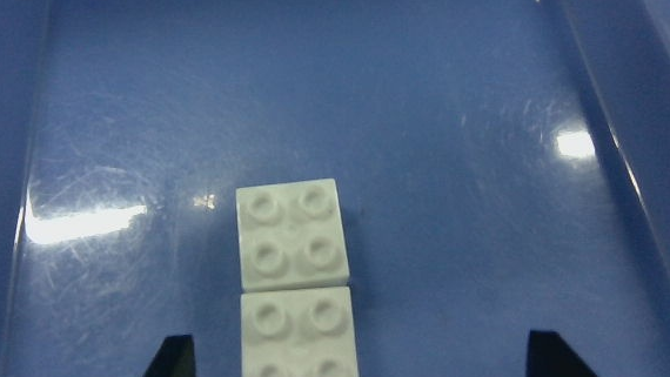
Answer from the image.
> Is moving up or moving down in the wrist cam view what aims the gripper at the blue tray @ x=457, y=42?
In the picture, up.
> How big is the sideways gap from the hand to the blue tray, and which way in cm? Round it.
For the blue tray: 5 cm to the right.
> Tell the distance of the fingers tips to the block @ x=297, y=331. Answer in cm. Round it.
Distance is 2 cm.
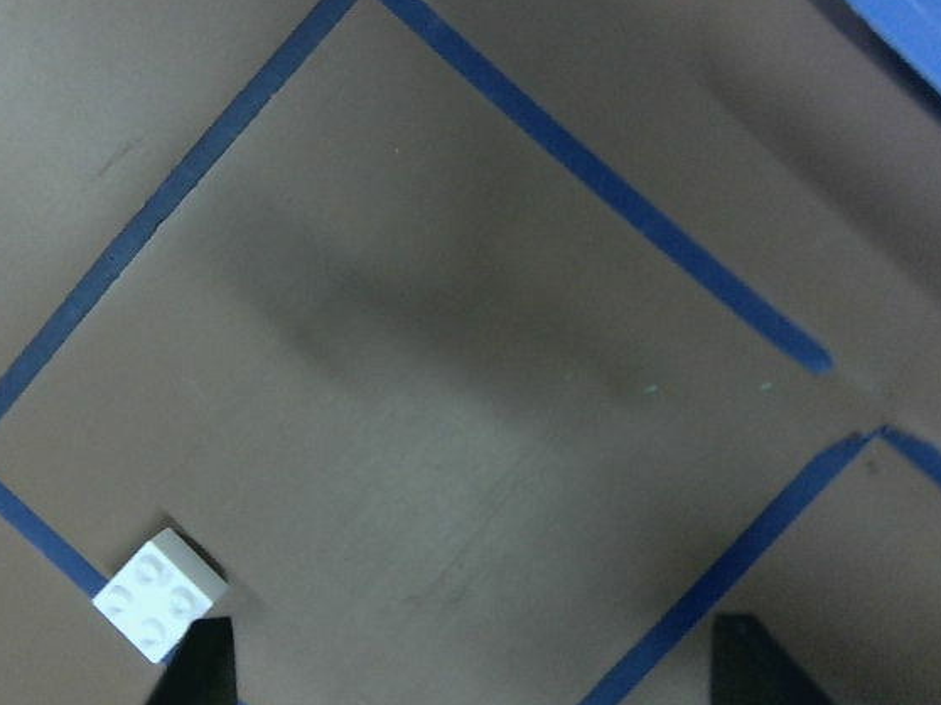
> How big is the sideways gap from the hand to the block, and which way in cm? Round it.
For the block: 9 cm to the left.
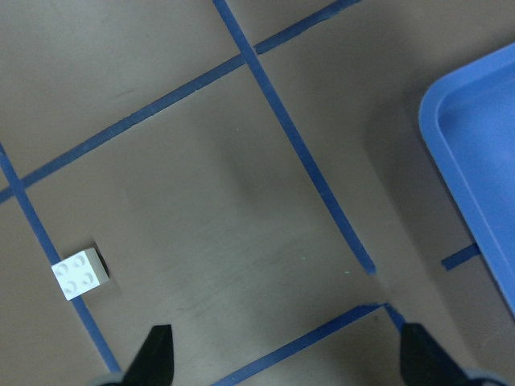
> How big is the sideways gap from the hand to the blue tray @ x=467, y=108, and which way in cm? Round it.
For the blue tray: 16 cm to the right.
